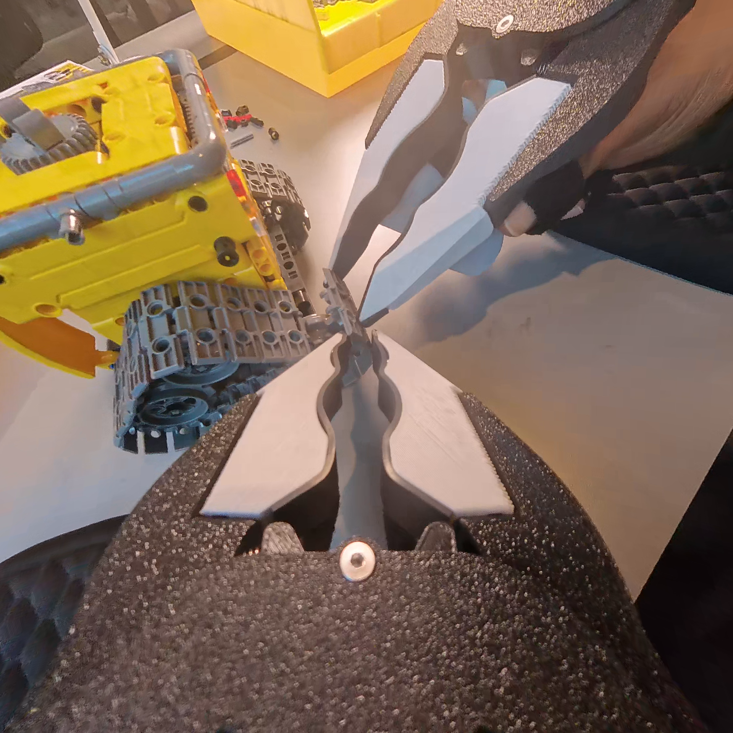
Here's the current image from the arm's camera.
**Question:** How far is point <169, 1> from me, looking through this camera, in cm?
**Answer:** Maybe 173.2 centimetres.

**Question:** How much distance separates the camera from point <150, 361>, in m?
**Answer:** Roughly 0.107 metres.

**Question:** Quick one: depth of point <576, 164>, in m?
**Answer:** Point <576, 164> sits about 0.117 metres away.

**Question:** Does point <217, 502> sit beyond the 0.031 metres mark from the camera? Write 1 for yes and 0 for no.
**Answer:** 1

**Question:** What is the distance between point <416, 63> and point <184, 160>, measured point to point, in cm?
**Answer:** I get 11.1 centimetres.

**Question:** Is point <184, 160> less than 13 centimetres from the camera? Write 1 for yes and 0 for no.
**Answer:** 1

